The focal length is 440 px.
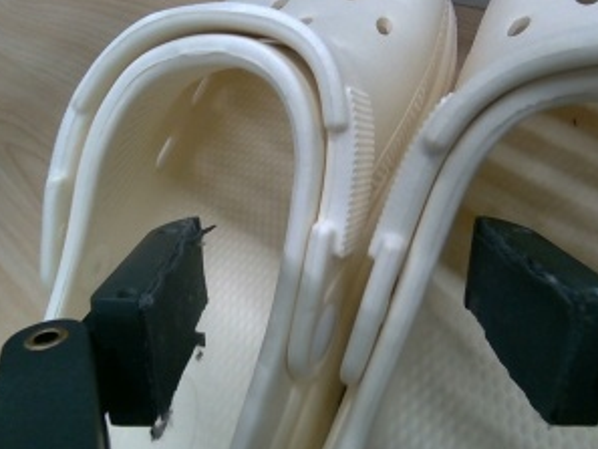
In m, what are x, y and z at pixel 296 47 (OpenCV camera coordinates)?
(0.000, -0.038, 0.094)

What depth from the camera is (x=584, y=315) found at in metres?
0.065

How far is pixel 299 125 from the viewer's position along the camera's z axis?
3.68 inches

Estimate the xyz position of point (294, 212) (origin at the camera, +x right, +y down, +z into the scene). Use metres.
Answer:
(-0.001, -0.003, 0.096)

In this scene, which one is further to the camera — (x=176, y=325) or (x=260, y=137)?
(x=260, y=137)

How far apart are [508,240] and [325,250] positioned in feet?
0.120

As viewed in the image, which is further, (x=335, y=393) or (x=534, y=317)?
(x=335, y=393)

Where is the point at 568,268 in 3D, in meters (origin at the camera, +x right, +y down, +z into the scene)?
(0.046, 0.007, 0.073)

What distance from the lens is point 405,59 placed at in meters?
0.137

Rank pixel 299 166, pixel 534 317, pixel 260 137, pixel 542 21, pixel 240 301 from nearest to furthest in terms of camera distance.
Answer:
pixel 534 317 < pixel 299 166 < pixel 542 21 < pixel 240 301 < pixel 260 137

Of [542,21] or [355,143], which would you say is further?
[542,21]

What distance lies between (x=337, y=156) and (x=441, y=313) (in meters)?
0.091

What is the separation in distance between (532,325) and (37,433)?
75 millimetres

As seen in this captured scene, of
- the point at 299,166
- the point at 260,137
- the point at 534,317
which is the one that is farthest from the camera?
the point at 260,137

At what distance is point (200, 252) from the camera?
3.76 inches

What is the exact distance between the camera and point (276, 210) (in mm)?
193

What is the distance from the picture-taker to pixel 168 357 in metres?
0.077

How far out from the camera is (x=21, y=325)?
0.201 meters

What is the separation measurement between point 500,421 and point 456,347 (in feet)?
0.085

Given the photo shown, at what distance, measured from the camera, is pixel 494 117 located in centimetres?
7.8

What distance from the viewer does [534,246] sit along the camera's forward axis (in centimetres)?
8.3

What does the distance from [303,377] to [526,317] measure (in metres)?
0.052

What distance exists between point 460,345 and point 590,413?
0.082 m
